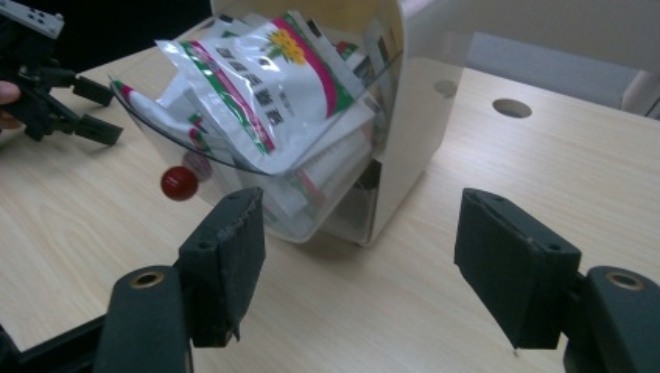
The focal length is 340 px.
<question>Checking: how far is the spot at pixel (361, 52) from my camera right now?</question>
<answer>21.2 cm.</answer>
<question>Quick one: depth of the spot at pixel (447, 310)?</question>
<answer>24.4 cm.</answer>
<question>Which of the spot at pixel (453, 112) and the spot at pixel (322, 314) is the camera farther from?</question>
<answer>The spot at pixel (453, 112).</answer>
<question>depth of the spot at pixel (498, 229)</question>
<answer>7.9 cm.</answer>
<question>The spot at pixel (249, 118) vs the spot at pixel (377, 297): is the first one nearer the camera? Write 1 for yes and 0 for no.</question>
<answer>1</answer>
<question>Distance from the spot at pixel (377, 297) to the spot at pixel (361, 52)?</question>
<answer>17.2 cm.</answer>
